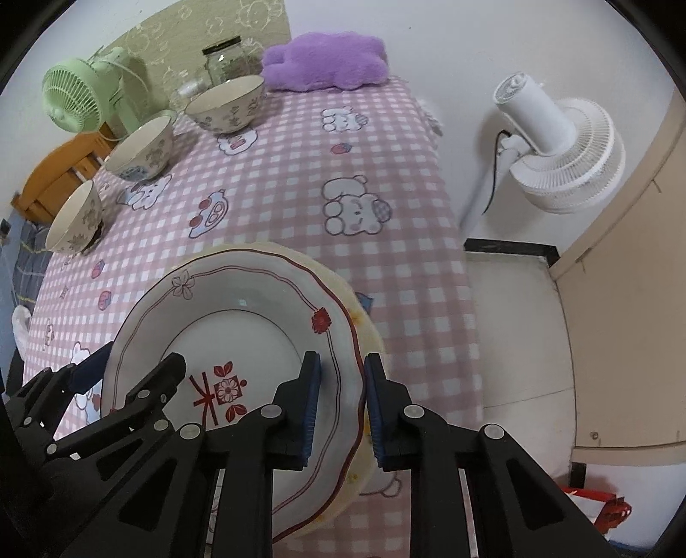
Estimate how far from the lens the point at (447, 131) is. 520 millimetres
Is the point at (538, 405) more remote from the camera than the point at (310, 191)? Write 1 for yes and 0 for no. 1
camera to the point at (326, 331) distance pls 126 millimetres
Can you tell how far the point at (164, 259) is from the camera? 238 millimetres
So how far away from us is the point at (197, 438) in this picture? 60 millimetres
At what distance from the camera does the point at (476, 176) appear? 640 millimetres
